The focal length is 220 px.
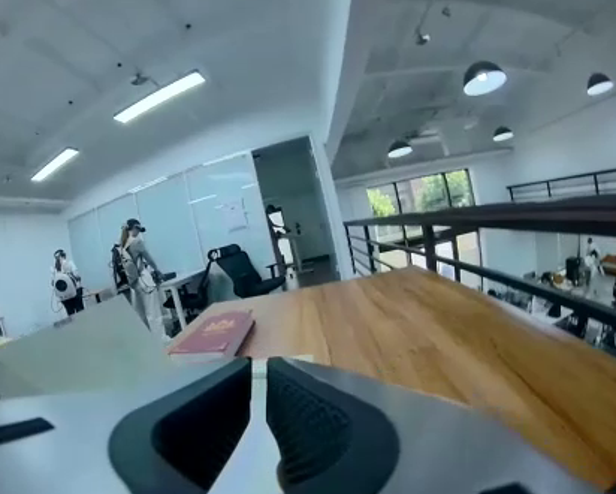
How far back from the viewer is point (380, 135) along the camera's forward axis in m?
5.48

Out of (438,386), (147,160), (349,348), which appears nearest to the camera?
(438,386)

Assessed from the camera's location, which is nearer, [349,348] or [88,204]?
[349,348]

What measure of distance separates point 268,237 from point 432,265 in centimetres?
238.0

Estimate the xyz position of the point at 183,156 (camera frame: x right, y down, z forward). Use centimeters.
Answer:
(-190.9, -145.3, 302.8)

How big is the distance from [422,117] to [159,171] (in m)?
5.89

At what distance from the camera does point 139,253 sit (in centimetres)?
209.5

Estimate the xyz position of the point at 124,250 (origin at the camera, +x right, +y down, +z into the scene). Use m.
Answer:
(-2.010, 0.043, 1.974)

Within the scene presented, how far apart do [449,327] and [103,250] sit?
4.87 metres

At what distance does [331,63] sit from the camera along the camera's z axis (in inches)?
66.18

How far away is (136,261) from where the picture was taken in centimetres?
204.5

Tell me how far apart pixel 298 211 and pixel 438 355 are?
5.84 meters

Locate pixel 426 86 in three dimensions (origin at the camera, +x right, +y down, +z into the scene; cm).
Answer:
(247.6, -309.8, 380.8)

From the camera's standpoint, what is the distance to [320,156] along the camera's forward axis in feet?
10.07

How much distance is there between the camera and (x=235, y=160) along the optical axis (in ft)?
10.08

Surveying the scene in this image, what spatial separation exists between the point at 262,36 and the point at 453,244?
6757 mm

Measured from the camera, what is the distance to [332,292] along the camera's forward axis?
917 millimetres

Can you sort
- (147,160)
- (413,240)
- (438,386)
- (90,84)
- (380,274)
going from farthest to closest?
(413,240) > (147,160) > (90,84) > (380,274) > (438,386)

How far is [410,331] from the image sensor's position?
51.4 centimetres

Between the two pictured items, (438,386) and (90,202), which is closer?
(438,386)

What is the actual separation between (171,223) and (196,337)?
10.463ft

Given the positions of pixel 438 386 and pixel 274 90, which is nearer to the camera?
pixel 438 386

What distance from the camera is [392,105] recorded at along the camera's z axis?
442.4 centimetres
